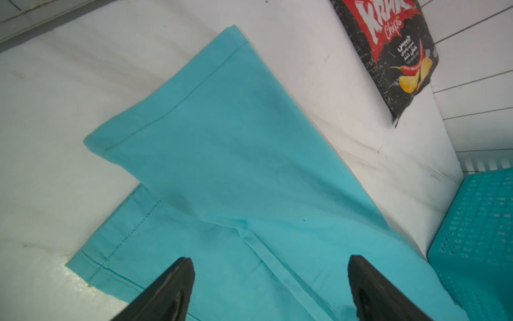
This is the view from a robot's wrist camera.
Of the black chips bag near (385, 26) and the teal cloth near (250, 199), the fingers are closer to the teal cloth.
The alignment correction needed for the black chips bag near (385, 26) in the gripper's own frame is 6.5 inches right and 5.1 inches up.
